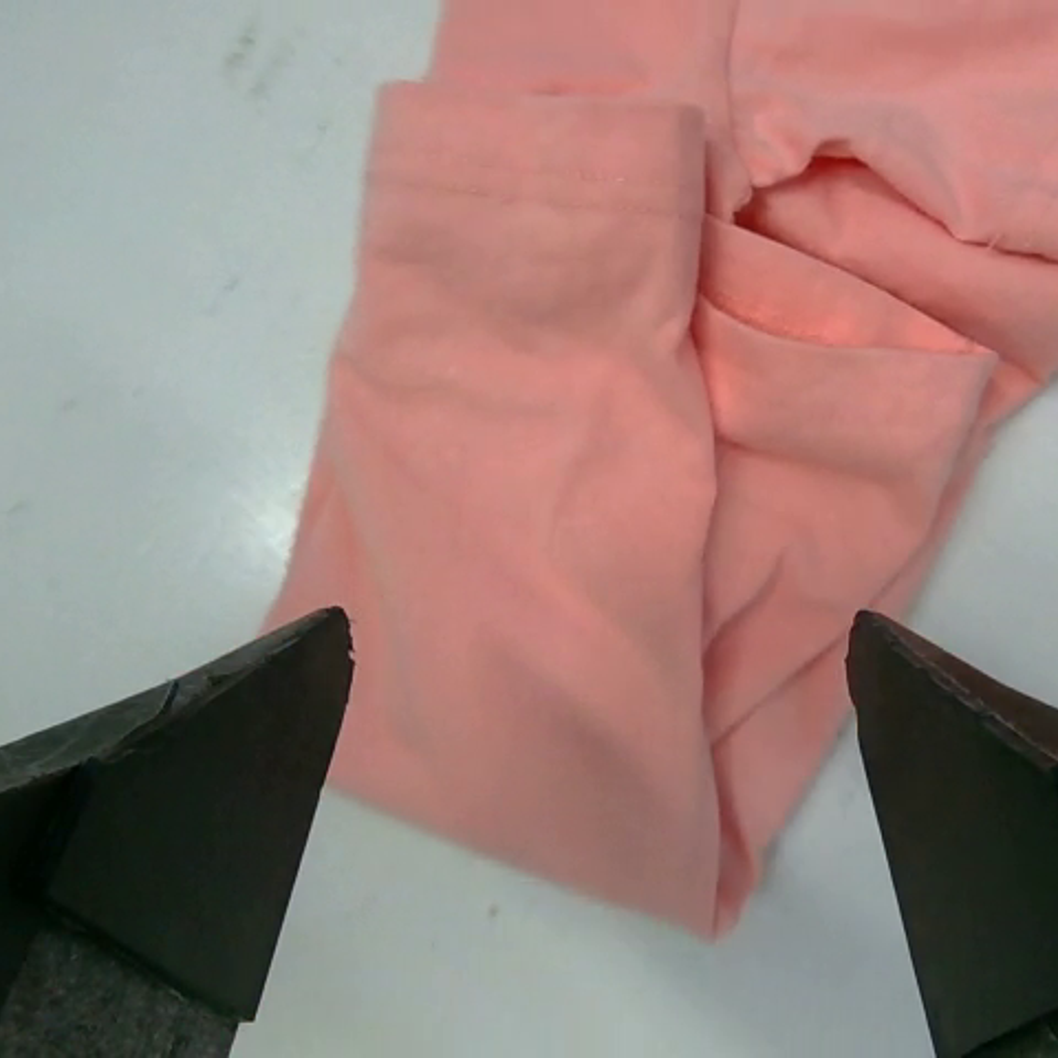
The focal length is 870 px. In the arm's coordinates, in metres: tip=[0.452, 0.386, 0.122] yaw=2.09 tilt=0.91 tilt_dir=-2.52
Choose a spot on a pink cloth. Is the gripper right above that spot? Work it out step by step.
Pink cloth: pixel (724, 270)
Going straight down, the gripper lands at: (643, 605)
Offset right in the image ≈ 0.020 m
Offset up in the image ≈ 0.081 m
Image right, in the arm's axes = (cos(yaw), sin(yaw)) = (cos(2.09), sin(2.09)) = (-0.496, 0.868)
Image up, in the arm's axes = (-sin(yaw), cos(yaw)) = (-0.868, -0.496)
Move = offset right * image right + offset up * image up = 0.020 * (-0.496, 0.868) + 0.081 * (-0.868, -0.496) = (-0.080, -0.023) m
Target = tip + move = (0.452, 0.386) + (-0.080, -0.023) = (0.372, 0.363) m
Distance to move = sqrt((-0.080)^2 + (-0.023)^2) = 0.083 m
Lined up (within 0.02 m)? 0.083 >= 0.02, so no
